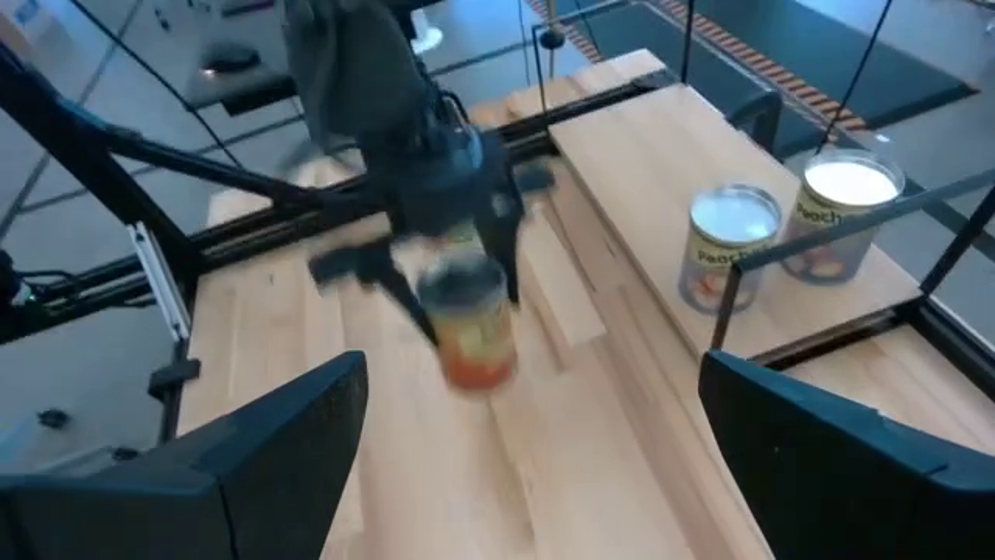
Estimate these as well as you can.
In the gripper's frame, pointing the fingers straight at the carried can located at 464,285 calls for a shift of 3.1cm to the left and 7.4cm down.
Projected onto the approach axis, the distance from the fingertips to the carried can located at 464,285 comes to 24.6cm.
